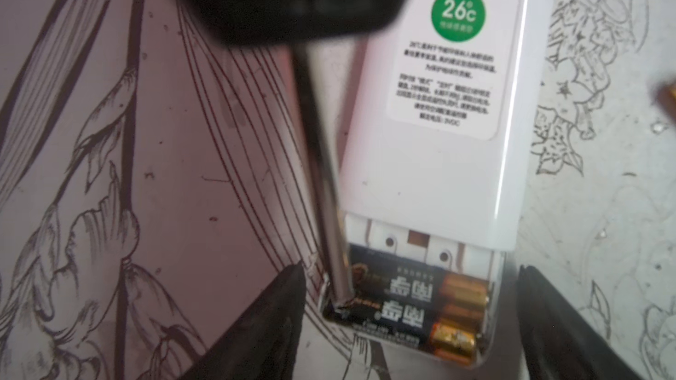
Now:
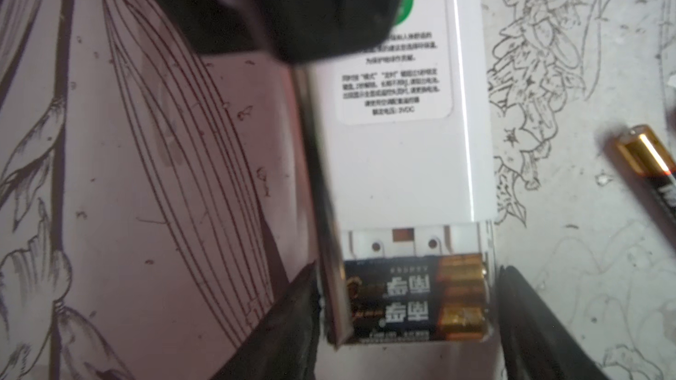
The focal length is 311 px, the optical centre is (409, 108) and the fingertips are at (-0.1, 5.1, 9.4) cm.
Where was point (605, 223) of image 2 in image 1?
[663, 170]
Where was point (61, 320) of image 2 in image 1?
[129, 277]
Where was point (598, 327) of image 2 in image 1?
[662, 274]
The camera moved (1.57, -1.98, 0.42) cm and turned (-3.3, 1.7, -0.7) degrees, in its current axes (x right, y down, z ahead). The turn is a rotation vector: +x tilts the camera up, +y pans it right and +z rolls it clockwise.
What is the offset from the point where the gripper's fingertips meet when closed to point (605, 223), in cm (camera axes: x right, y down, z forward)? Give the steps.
Match in image 1: (663, 170)
Lens distortion: small
Corrected for the turn = (663, 170) rotated by (3.3, -1.7, 0.7) degrees = (645, 153)
Disparity in y = 153 − 223 = -70 px
Pixels from centre = 153 − 108 = 45 px
Depth = (focal length × move down − pixels from centre × move ahead) ÷ disparity = (311 × (-1.98) − 45 × 0.42) ÷ (-70) = (-615.78 − 18.9) ÷ (-70) = -634.68 ÷ (-70) = 9.1 cm
Right of the camera ≈ 5.7 cm
Down from the camera ≈ 3.2 cm
Offset = (right, down, depth) − fingertips = (5.7, 3.2, 9.1) − (-0.1, 5.1, 9.4) = (5.8, -1.9, -0.3) cm
Between the fingers? no
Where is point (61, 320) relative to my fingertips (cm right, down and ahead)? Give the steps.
Match in image 1: (129, 277)
Lens distortion: small
Corrected for the turn = (129, 277) rotated by (3.3, -1.7, 0.7) degrees = (118, 255)
Disparity in y = 255 − 320 = -65 px
Pixels from centre = 255 − 108 = 147 px
Depth = (focal length × move down − pixels from centre × move ahead) ÷ disparity = (311 × (-1.98) − 147 × 0.42) ÷ (-65) = (-615.78 − 61.74) ÷ (-65) = -677.52 ÷ (-65) = 10.4 cm
Right of the camera ≈ -11.7 cm
Down from the camera ≈ 6.7 cm
Offset = (right, down, depth) − fingertips = (-11.7, 6.7, 10.4) − (-0.1, 5.1, 9.4) = (-11.6, 1.6, 1.0) cm
Between the fingers? no
